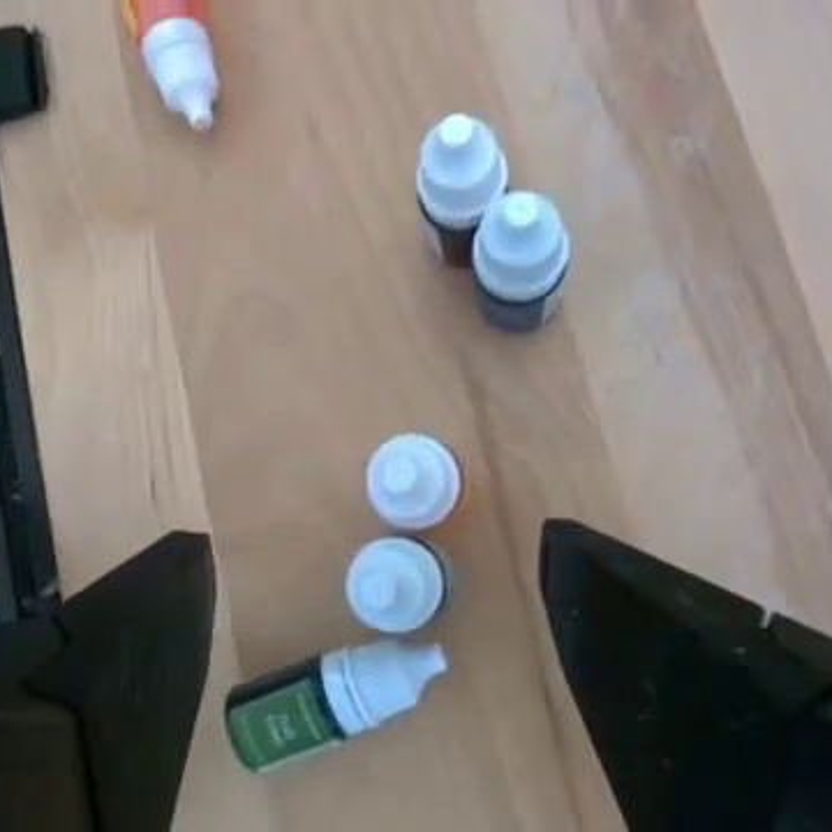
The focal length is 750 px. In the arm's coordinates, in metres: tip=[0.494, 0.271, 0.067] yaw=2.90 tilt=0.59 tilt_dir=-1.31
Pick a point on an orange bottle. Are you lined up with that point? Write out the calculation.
Orange bottle: pixel (179, 77)
Going straight down, the gripper lands at: (416, 544)
Offset right in the picture ≈ -0.059 m
Offset up in the picture ≈ 0.114 m
Picture right, in the arm's axes = (cos(yaw), sin(yaw)) = (cos(2.90), sin(2.90)) = (-0.971, 0.239)
Picture up, in the arm's axes = (-sin(yaw), cos(yaw)) = (-0.239, -0.971)
Move = offset right × picture right + offset up × picture up = -0.059 × (-0.971, 0.239) + 0.114 × (-0.239, -0.971) = (0.030, -0.125) m
Target = tip + move = (0.494, 0.271) + (0.030, -0.125) = (0.524, 0.146) m
Length of the move = √(0.030² + (-0.125)²) = 0.129 m
Lined up (within 0.02 m)? 0.129 ≥ 0.02, so no
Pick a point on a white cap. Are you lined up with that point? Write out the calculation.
White cap: pixel (410, 470)
Going straight down, the gripper lands at: (416, 544)
Offset right in the picture ≈ 0.001 m
Offset up in the picture ≈ 0.013 m
Picture right, in the arm's axes = (cos(yaw), sin(yaw)) = (cos(2.90), sin(2.90)) = (-0.971, 0.239)
Picture up, in the arm's axes = (-sin(yaw), cos(yaw)) = (-0.239, -0.971)
Move = offset right × picture right + offset up × picture up = 0.001 × (-0.971, 0.239) + 0.013 × (-0.239, -0.971) = (-0.004, -0.012) m
Target = tip + move = (0.494, 0.271) + (-0.004, -0.012) = (0.490, 0.259) m
Length of the move = √((-0.004)² + (-0.012)²) = 0.013 m
Lined up (within 0.02 m)? 0.013 < 0.02, so yes
